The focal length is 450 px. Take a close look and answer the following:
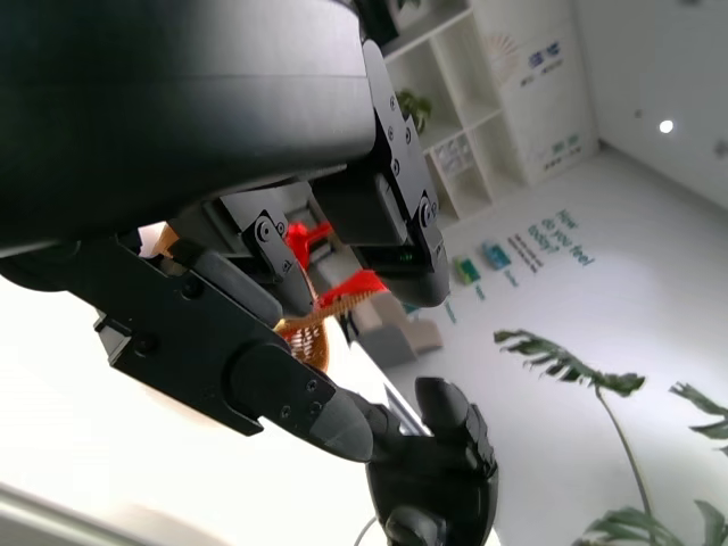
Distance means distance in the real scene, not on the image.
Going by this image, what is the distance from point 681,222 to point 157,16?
3790 millimetres

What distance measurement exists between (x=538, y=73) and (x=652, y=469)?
2.91m

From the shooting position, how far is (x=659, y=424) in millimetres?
2393

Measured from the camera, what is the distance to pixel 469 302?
3606 mm

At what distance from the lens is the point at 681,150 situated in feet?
10.09

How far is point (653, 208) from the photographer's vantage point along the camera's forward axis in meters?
3.31

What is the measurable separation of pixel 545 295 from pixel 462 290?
67.9 cm

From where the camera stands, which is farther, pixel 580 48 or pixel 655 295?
pixel 580 48

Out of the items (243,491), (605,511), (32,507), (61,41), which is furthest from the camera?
(605,511)

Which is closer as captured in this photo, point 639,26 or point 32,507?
point 32,507

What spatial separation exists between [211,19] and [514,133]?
4.14m

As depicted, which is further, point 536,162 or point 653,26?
point 536,162

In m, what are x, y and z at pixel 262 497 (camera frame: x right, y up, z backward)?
(-0.093, -0.195, -0.387)

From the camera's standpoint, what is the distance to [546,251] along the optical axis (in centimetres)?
354.5

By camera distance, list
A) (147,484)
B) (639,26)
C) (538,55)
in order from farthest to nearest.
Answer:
(538,55), (639,26), (147,484)

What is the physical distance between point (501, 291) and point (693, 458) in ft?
5.30

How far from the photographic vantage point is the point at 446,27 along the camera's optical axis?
3.36 metres

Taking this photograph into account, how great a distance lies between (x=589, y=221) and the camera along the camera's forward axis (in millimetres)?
3526

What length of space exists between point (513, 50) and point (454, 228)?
5.152 ft

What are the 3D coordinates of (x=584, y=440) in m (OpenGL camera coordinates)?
(1.204, -0.947, -2.520)

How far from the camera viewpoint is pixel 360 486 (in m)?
0.59

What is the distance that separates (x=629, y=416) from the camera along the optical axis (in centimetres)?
248.4

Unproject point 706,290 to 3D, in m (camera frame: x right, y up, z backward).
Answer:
(2.058, -0.109, -2.728)
